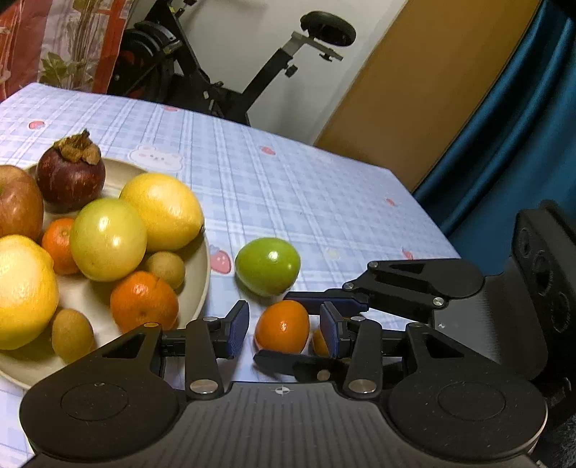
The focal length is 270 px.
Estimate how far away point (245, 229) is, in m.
0.254
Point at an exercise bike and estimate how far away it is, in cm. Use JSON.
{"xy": [157, 43], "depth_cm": 74.7}
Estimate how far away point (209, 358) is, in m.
0.075
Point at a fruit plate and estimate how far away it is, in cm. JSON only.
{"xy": [75, 291], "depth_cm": 13.0}
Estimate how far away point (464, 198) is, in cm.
59.3
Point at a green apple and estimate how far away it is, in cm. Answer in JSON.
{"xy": [266, 264], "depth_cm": 18.1}
